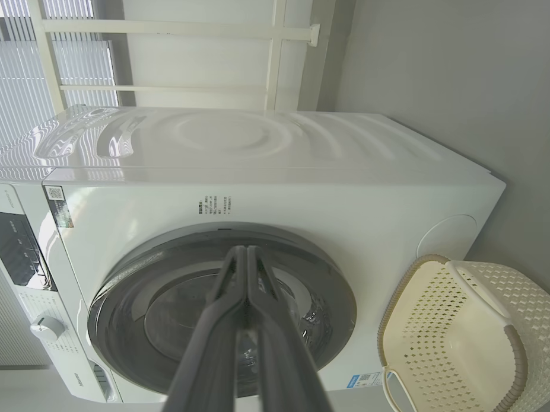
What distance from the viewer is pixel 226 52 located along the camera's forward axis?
1211 millimetres

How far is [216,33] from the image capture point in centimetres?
114.1

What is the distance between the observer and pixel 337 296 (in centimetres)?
49.5

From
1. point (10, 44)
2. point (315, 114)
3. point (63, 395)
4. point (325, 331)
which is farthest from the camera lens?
point (63, 395)

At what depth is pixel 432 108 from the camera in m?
0.714

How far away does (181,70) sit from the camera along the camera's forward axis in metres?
1.204

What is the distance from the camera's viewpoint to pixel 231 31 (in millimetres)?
1148

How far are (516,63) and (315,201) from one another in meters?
0.409

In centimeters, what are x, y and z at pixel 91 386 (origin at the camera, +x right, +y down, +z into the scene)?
(-43.2, 42.7, 59.7)

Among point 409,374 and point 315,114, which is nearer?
point 409,374

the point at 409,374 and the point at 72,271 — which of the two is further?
the point at 409,374

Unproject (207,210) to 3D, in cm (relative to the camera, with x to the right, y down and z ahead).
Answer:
(-10.1, 0.6, 42.0)

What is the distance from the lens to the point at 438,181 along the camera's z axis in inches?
19.02

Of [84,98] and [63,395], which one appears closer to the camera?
[84,98]

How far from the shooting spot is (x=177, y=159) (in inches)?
17.99

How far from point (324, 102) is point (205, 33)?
52.8cm

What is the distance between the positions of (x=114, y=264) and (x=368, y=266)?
437 mm

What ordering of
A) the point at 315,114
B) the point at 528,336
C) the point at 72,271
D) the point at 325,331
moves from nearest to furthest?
the point at 528,336 → the point at 72,271 → the point at 325,331 → the point at 315,114

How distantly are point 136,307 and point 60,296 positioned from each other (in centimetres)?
13.5

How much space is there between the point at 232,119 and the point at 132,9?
0.774 m

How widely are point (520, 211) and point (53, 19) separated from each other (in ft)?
4.762

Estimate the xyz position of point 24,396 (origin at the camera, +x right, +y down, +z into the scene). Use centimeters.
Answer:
(-169.7, 129.0, 161.9)

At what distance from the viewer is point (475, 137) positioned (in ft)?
1.975
